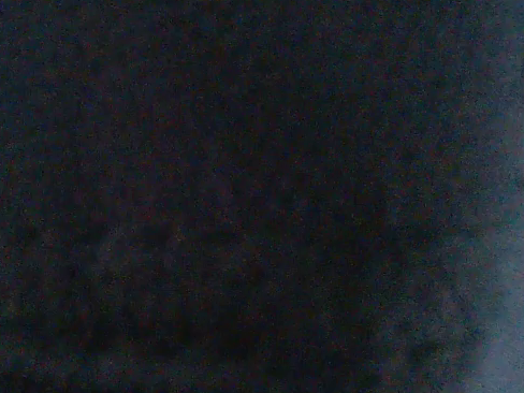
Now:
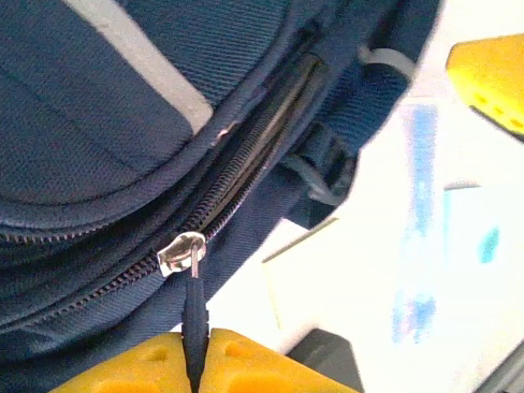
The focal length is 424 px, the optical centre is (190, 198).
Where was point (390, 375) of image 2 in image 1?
out of view
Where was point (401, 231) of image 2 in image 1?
out of view
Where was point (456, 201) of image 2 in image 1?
out of view
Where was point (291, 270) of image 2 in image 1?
out of view
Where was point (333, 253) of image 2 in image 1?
out of view
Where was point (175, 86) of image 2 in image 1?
out of view
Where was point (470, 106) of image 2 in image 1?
out of view
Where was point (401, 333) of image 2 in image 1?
out of view
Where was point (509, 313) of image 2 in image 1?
out of view
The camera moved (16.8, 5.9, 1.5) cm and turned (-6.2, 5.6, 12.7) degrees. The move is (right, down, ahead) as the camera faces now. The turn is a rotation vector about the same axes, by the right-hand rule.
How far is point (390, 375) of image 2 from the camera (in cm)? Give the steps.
Same point in image 1: out of view, so can't triangulate
Depth ≈ 35.8 cm
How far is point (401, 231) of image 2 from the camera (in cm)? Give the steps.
Same point in image 1: out of view, so can't triangulate
Depth ≈ 35.3 cm
